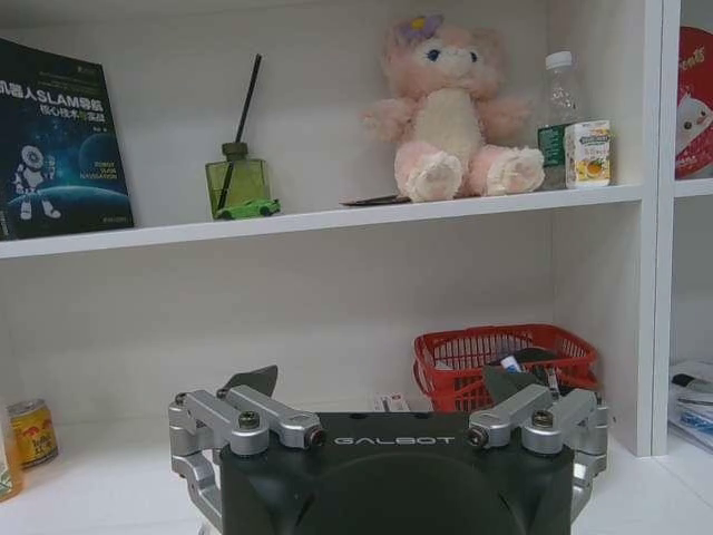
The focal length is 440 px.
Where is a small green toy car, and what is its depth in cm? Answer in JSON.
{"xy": [261, 206], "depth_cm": 54.0}
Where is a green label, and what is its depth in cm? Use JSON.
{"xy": [550, 138], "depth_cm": 58.6}
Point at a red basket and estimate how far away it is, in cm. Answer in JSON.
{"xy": [453, 389], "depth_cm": 60.4}
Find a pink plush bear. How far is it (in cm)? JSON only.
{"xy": [443, 117], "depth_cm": 59.6}
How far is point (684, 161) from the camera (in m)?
0.649
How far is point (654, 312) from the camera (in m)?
0.523
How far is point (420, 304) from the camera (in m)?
0.756
